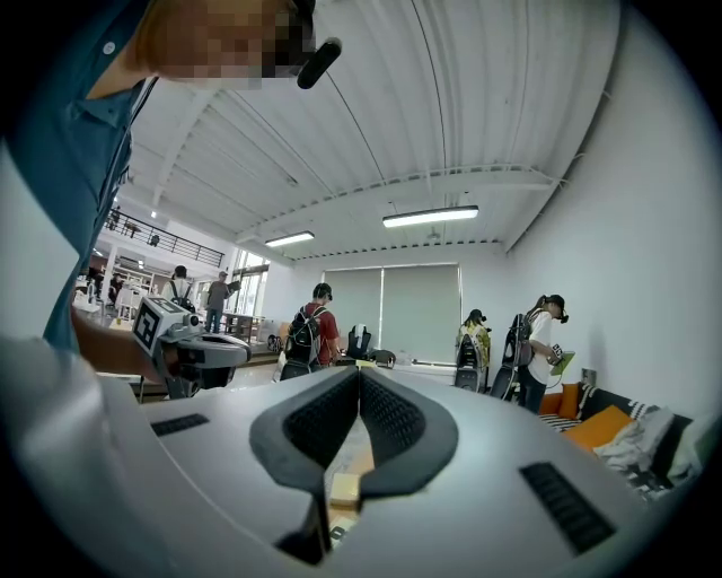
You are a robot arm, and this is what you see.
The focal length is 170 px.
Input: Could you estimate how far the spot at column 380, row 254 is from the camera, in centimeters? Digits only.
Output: 400.1
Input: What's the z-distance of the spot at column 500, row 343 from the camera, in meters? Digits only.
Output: 2.622
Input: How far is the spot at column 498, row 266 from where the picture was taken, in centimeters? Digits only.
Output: 291.6
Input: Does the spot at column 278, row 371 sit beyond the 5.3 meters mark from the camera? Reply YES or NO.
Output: NO
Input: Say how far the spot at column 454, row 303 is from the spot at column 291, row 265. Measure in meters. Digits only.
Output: 4.519
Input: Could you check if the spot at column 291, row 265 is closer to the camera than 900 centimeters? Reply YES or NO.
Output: YES
